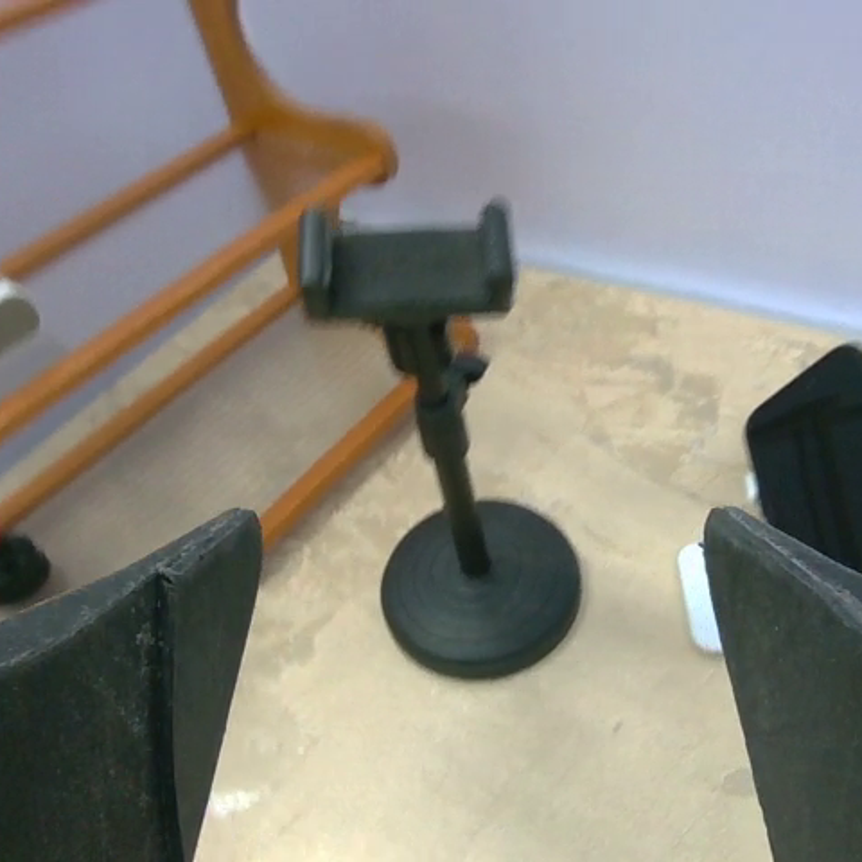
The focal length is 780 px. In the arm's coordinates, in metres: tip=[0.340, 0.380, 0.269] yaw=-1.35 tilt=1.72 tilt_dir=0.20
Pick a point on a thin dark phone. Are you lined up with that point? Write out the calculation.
Thin dark phone: pixel (848, 498)
Going straight down, the gripper lands: below the picture
Gap right in the picture ≈ 0.136 m
Gap up in the picture ≈ 0.130 m
Picture right, in the arm's axes = (cos(yaw), sin(yaw)) = (cos(-1.35), sin(-1.35)) = (0.219, -0.976)
Picture up, in the arm's axes = (-sin(yaw), cos(yaw)) = (0.976, 0.219)
Move = gap right × picture right + gap up × picture up = 0.136 × (0.219, -0.976) + 0.130 × (0.976, 0.219) = (0.157, -0.104) m
New position = tip + move = (0.340, 0.380) + (0.157, -0.104) = (0.497, 0.276) m
Length of the move = √(0.157² + (-0.104)²) = 0.188 m
Lined up (within 0.02 m)? 0.188 ≥ 0.02, so no
